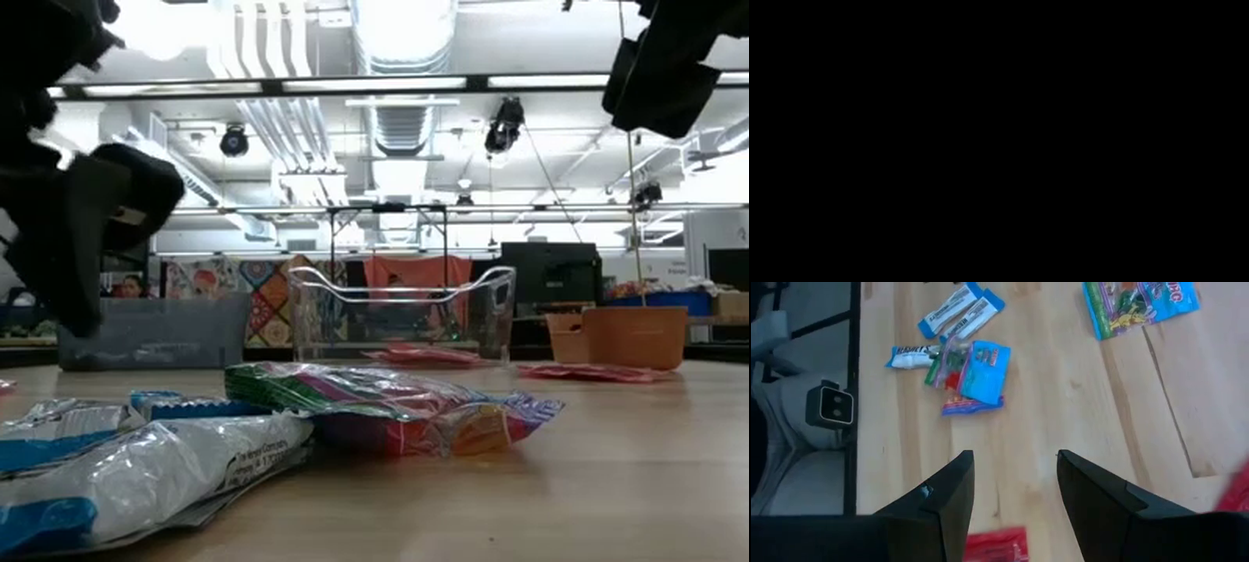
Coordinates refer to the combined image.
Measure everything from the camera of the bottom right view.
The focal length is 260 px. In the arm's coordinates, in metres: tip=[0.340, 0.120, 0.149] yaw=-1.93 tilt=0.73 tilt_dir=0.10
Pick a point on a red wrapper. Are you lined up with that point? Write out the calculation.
Red wrapper: pixel (996, 547)
Spot straight below the gripper: (1067, 480)
Error right in the picture ≈ -0.070 m
Error up in the picture ≈ -0.063 m
Picture right, in the arm's axes = (cos(yaw), sin(yaw)) = (cos(-1.93), sin(-1.93)) = (-0.352, -0.936)
Picture up, in the arm's axes = (-sin(yaw), cos(yaw)) = (0.936, -0.352)
Move = error right × picture right + error up × picture up = -0.070 × (-0.352, -0.936) + (-0.063) × (0.936, -0.352) = (-0.034, 0.088) m
Target = tip + move = (0.340, 0.120) + (-0.034, 0.088) = (0.306, 0.208) m
Length of the move = √((-0.034)² + 0.088²) = 0.094 m
Lined up (within 0.02 m)? 0.094 ≥ 0.02, so no
